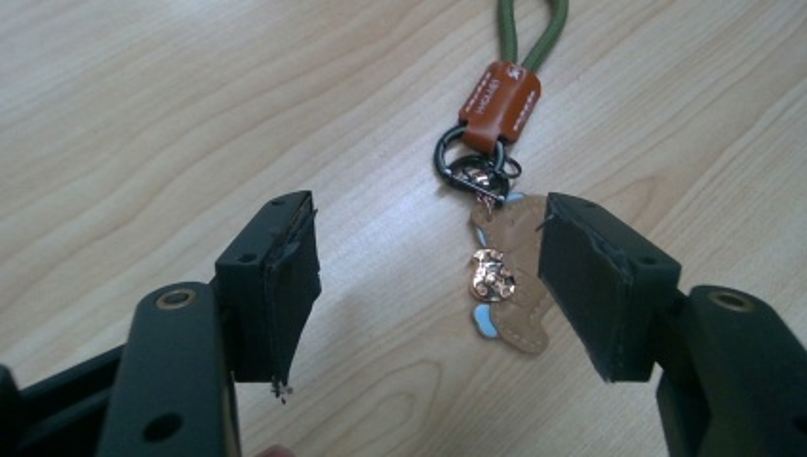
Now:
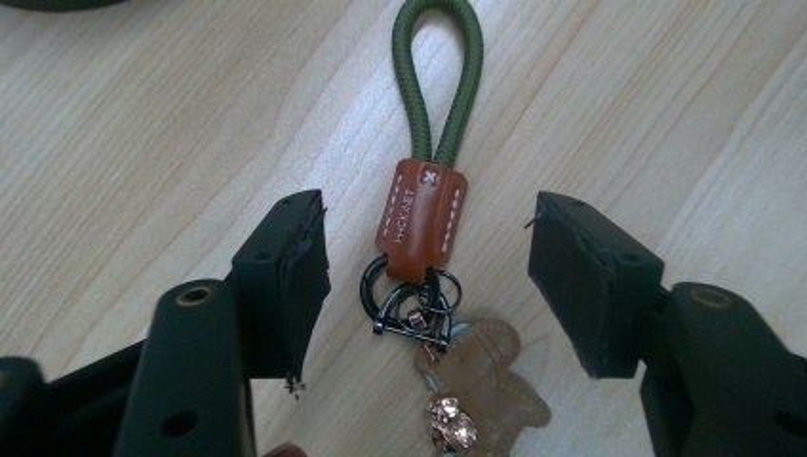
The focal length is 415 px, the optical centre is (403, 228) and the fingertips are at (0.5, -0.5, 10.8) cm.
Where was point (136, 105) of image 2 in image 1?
out of view
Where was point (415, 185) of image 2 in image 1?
[502, 76]
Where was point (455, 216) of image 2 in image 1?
[528, 109]
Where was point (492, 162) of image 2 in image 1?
[561, 91]
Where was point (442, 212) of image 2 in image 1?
[519, 100]
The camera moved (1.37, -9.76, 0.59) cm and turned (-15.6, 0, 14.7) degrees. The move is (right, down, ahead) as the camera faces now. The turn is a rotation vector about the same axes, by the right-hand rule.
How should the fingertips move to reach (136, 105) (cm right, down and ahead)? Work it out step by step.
In image 1: out of view, so can't triangulate
Depth ≈ 15.2 cm
Right of the camera ≈ -9.9 cm
Down from the camera ≈ -4.6 cm
Offset = (right, down, depth) - fingertips = (-9.9, -4.6, 15.2) - (0.5, -0.5, 10.8) = (-10.4, -4.1, 4.4) cm
Would the fingertips close on that exact spot? no
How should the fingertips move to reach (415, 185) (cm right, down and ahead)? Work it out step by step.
In image 1: (502, 76)
Lens distortion: small
With the camera's turn undone = (502, 76) rotated by (15.6, 0, -14.7) degrees = (454, -95)
Parallax in y = -95 - 185 = -280 px
Pixels from centre = -95 - 228 = -323 px
Depth = (focal length · move down - pixels from centre · move ahead) / parallax = (415 · (-9.76) - (-323) · 0.59) / (-280) = (-4050.4 - (-190.57)) / (-280) = -3859.83 / (-280) = 13.8 cm
Right of the camera = (x - centre x) · depth / focal length = (415 - 403) · 13.8 / 415 = 0.4 cm
Down from the camera = (y - centre y) · depth / focal length = (185 - 228) · 13.8 / 415 = -1.4 cm
Offset = (right, down, depth) - fingertips = (0.4, -1.4, 13.8) - (0.5, -0.5, 10.8) = (-0.1, -0.9, 3.0) cm
Would the fingertips close on that exact spot? no
